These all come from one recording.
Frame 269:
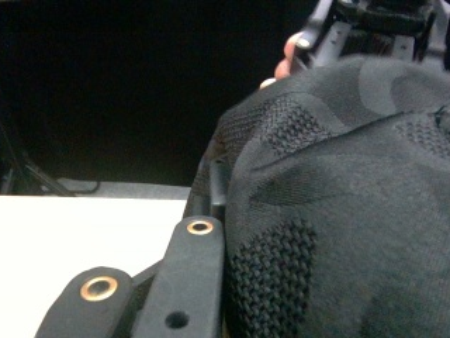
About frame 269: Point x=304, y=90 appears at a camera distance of 3.3 inches.
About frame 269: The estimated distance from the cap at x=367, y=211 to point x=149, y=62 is 41.0 inches.
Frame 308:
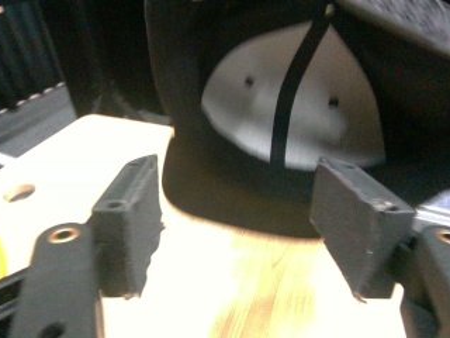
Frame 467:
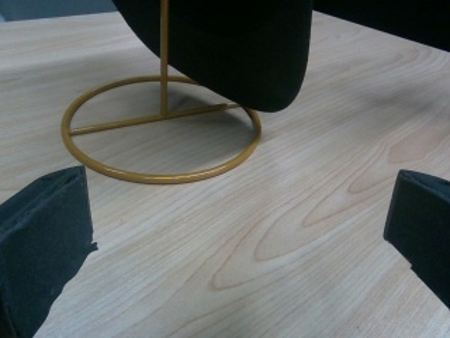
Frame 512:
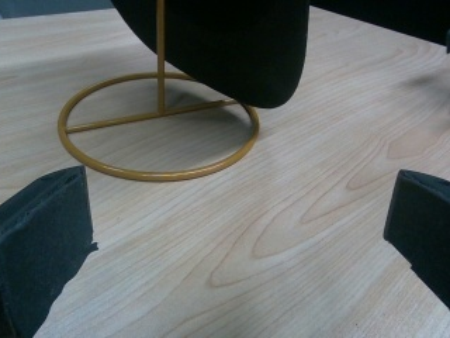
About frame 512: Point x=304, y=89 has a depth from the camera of 12.7 inches.
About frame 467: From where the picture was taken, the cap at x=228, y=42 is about 7.3 inches away.
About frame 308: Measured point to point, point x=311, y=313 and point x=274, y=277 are 1.9 inches apart.
